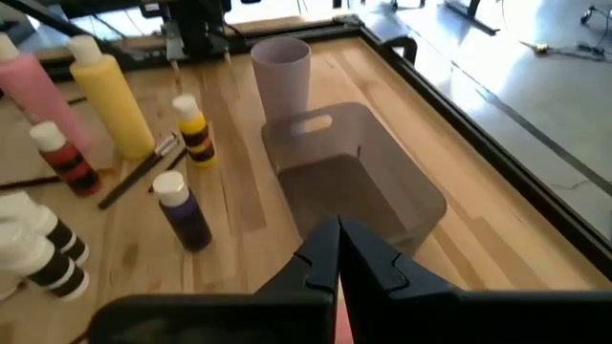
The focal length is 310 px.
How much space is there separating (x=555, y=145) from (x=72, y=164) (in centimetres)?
216.0

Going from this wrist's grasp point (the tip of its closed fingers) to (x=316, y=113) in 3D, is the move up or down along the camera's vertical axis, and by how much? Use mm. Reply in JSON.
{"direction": "up", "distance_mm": 92}

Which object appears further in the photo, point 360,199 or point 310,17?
point 310,17

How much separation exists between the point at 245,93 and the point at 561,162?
1814 mm

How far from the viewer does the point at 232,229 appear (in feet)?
1.190

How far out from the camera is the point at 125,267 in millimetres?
331

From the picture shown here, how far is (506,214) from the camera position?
375 mm

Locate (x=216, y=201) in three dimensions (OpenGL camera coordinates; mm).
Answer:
(-122, -38, -393)

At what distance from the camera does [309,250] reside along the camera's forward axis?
0.074m

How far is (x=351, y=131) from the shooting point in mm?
419

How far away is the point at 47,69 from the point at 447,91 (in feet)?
7.057

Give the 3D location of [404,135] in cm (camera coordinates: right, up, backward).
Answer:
(14.1, 5.6, -47.9)

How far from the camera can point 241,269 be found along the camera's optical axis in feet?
1.078

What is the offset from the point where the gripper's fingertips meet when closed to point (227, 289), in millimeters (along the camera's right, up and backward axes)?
(-98, -101, -205)

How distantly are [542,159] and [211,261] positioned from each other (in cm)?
190.9

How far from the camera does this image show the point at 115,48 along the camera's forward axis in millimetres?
591

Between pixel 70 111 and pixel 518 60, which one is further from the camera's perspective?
pixel 518 60

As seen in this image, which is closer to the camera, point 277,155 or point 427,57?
point 277,155

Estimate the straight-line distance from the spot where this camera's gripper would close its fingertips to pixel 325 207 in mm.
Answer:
276

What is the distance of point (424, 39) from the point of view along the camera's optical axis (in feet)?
8.914

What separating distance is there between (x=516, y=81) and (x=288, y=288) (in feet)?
8.881

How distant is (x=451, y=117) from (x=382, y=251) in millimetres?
478

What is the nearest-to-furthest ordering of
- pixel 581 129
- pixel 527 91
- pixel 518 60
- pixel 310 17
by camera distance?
pixel 310 17 → pixel 581 129 → pixel 527 91 → pixel 518 60

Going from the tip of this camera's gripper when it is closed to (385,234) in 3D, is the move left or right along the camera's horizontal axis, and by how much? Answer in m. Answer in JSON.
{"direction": "right", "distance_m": 0.073}

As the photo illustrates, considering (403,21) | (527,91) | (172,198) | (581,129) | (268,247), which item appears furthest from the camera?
(403,21)

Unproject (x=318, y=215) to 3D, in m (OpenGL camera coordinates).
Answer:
(0.007, -0.053, -0.376)

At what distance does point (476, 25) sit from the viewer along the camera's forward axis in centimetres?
290.2
